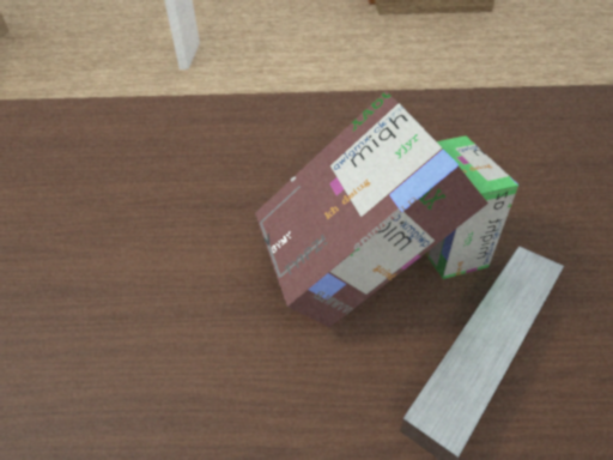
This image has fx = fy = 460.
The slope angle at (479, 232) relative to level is 90 deg.
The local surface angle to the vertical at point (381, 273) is 0 deg.
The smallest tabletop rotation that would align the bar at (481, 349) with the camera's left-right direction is 51 deg.
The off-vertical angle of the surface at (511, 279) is 90 deg.
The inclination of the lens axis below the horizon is 43 deg.
